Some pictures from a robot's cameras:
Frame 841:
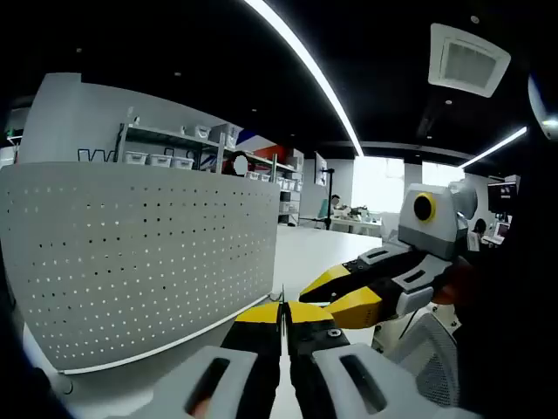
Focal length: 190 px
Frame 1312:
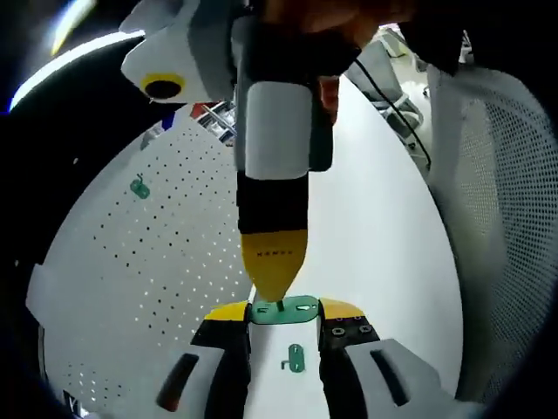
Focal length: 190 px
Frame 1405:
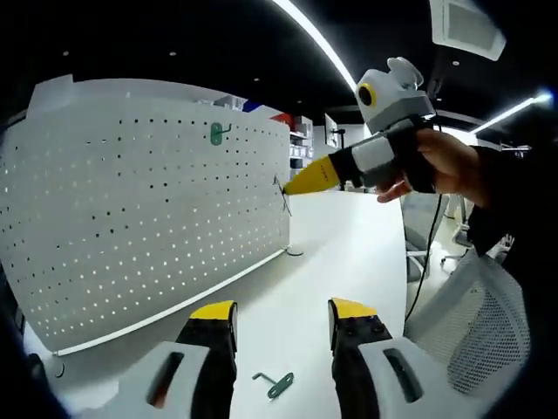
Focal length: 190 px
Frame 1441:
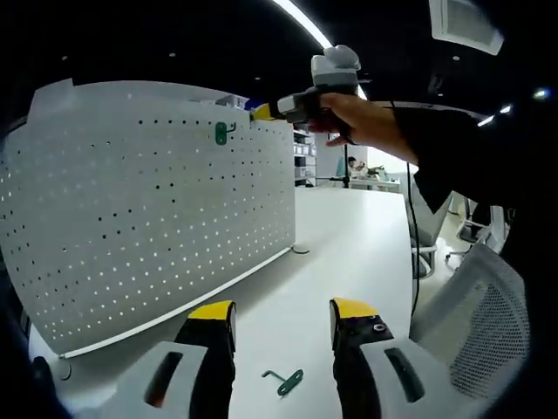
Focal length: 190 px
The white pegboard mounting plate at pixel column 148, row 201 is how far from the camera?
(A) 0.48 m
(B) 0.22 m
B
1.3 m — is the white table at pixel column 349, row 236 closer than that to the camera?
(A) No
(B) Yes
B
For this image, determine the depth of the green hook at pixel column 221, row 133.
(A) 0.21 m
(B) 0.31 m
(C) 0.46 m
B
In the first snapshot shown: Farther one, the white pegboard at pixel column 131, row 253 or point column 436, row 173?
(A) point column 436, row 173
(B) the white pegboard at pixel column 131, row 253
A
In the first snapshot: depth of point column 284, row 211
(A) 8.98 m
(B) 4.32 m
B
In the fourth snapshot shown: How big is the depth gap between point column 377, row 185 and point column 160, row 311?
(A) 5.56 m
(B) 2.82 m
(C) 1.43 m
B
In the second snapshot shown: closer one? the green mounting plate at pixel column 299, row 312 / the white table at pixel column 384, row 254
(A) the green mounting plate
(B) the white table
A
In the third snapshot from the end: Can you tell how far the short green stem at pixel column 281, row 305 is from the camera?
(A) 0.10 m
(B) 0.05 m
A
